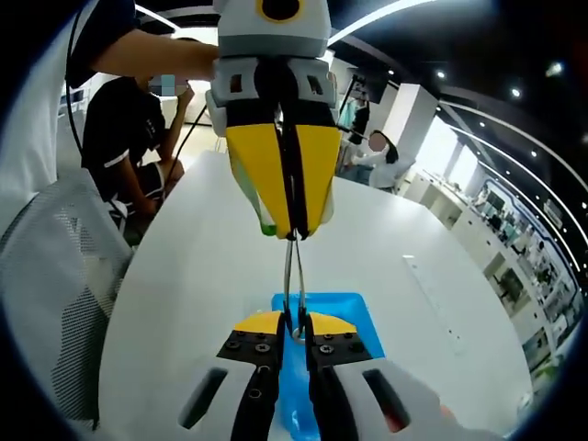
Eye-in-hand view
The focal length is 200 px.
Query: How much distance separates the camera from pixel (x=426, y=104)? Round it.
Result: About 280 cm
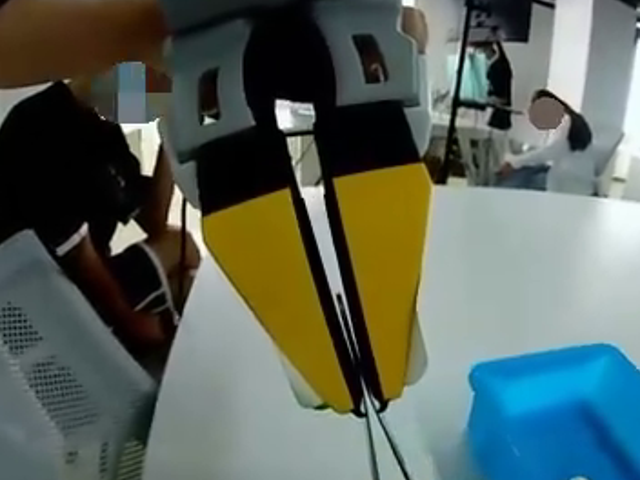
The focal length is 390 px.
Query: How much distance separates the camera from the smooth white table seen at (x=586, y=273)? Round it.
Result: About 41 cm
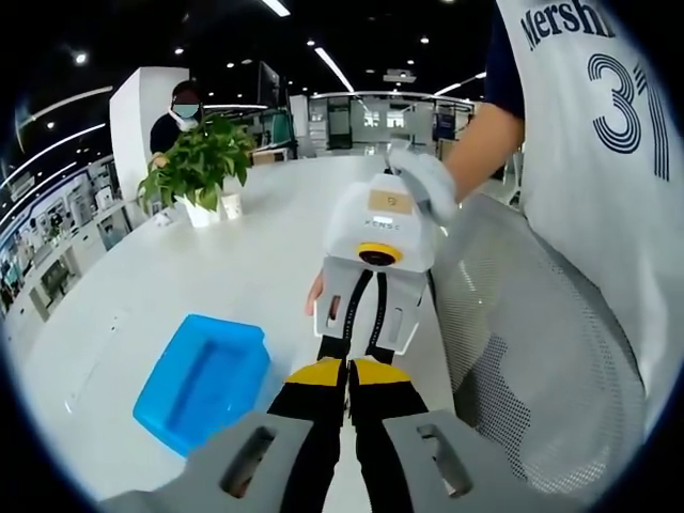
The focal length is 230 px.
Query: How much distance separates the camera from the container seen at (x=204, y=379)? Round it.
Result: About 21 cm
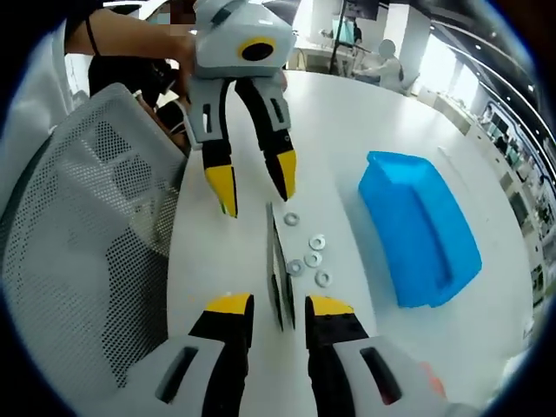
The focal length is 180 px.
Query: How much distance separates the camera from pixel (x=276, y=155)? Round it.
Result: About 16 cm
